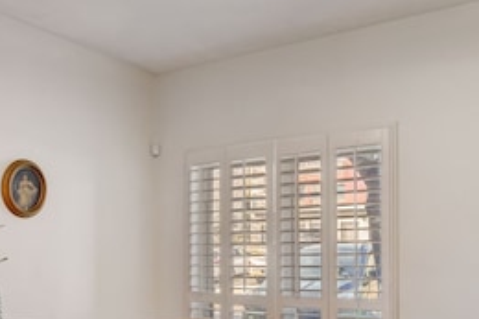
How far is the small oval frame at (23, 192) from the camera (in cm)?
329.1
